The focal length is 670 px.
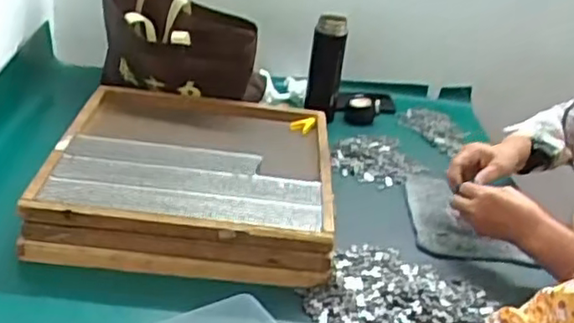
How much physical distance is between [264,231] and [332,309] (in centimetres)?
12.6

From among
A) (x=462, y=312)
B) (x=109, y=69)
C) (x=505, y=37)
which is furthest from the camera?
(x=505, y=37)

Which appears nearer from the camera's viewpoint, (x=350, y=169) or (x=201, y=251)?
(x=201, y=251)

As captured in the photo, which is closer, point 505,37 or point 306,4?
point 306,4

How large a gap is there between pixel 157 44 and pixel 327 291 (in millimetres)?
483

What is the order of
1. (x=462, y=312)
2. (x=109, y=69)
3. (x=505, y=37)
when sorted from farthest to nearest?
(x=505, y=37) → (x=109, y=69) → (x=462, y=312)

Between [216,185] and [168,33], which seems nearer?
[216,185]

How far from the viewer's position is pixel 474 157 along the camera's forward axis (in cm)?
100.2

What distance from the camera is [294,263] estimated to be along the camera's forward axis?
0.833 m

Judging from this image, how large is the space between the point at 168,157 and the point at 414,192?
40.2 cm

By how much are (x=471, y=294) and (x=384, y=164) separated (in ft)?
1.111

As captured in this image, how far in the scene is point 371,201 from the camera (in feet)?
3.559

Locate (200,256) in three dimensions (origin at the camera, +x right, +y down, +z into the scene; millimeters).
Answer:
(-107, 118, 828)

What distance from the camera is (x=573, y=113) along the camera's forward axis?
112.0 cm

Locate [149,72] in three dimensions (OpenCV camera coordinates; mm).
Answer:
(-228, -147, 1105)

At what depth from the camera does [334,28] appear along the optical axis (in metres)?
1.164

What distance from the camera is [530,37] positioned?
4.687 ft

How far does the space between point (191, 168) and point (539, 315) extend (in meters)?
0.584

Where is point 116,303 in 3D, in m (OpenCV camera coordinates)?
(-0.203, 0.168, 0.793)

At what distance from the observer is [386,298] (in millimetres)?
801

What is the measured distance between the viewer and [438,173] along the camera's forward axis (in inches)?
44.77

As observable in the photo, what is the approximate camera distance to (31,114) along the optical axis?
3.824ft

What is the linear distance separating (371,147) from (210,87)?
0.986 feet
